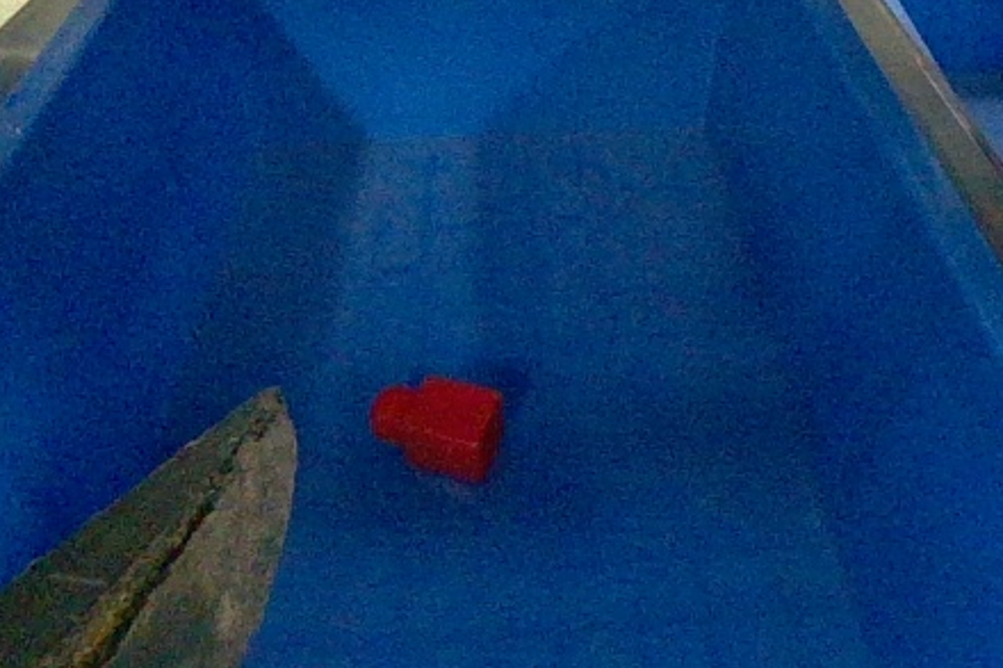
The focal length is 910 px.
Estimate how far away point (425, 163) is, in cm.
61.1
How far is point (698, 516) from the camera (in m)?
0.414
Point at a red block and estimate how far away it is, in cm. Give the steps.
Position in the image: (447, 427)
Opposite edges: (372, 408), (498, 439)
Apparent size = sqrt((498 - 372)**2 + (439 - 408)**2) = 130 px
Physical size ~ 6.1 cm
Distance = focal length * physical size / apparent size = 910 * 6.1 / 130 = 42.7 cm
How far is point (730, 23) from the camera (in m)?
0.576
